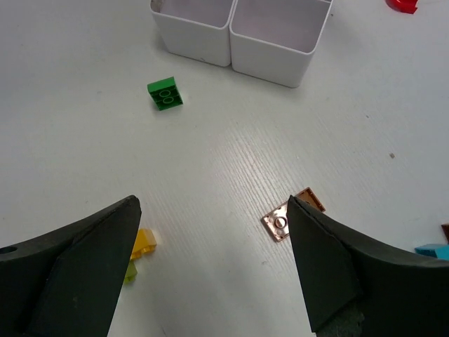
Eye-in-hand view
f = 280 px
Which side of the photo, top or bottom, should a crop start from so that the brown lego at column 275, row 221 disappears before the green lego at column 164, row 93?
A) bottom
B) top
A) bottom

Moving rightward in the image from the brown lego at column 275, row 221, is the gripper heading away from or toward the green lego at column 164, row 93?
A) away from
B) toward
A) away from

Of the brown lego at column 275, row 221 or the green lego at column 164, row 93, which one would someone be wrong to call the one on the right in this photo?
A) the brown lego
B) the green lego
B) the green lego

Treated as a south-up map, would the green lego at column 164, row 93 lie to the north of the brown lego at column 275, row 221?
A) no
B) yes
A) no

